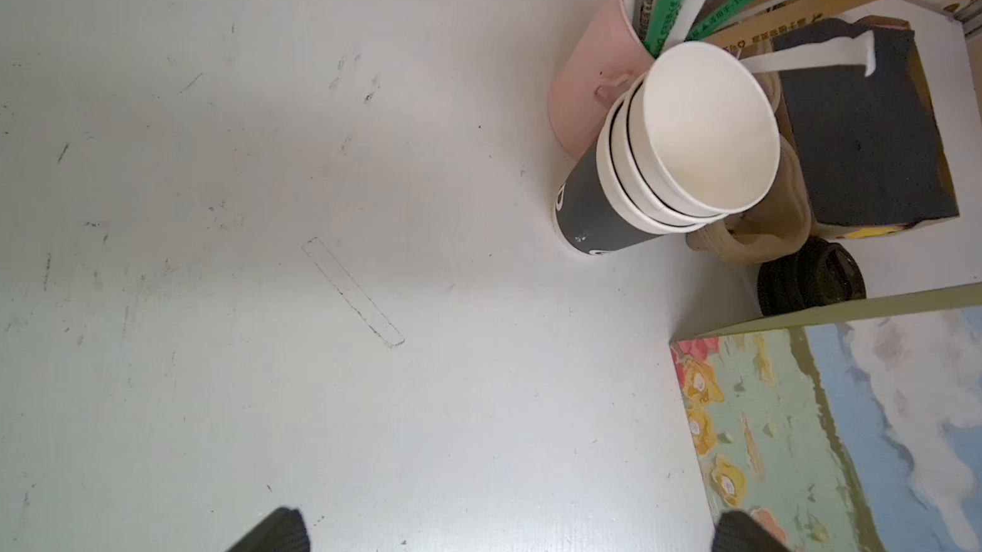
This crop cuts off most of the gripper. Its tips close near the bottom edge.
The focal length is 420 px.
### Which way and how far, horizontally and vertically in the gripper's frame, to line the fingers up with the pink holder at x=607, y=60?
0.063 meters right, 0.093 meters up.

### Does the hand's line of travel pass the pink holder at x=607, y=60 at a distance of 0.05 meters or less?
Nope.

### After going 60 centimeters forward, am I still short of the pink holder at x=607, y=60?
Nope.

